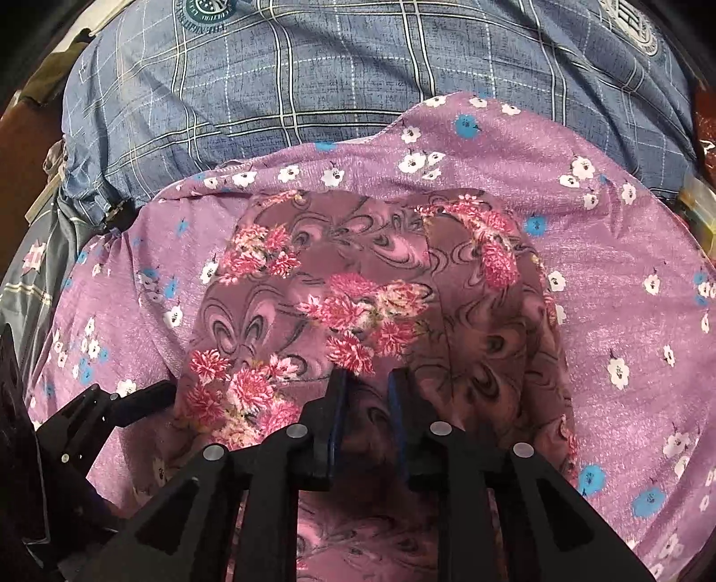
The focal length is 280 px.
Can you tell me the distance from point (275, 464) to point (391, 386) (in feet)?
0.18

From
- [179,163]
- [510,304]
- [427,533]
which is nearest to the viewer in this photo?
[427,533]

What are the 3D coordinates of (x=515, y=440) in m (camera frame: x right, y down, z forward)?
(0.070, 0.061, 0.101)

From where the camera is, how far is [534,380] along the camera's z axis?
0.11 metres

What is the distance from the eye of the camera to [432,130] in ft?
0.70

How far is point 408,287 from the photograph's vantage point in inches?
5.25

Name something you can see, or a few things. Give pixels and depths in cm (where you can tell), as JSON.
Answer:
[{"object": "lilac spread", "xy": [627, 286]}, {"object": "small dark flowered cloth", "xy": [358, 286], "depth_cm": 13.8}]

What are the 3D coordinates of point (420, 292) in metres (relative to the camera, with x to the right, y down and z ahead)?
(0.028, -0.007, 0.131)

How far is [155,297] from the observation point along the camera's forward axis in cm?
20.0

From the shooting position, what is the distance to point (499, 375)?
0.347 ft

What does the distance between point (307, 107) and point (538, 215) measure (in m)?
0.26

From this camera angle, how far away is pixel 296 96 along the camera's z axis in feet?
0.76

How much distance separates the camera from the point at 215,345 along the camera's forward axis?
0.437ft

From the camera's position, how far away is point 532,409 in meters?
0.11

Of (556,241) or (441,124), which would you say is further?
(441,124)

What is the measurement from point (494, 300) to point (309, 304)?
9.2 cm

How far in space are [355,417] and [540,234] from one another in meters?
0.19

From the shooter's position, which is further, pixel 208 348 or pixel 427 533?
pixel 208 348
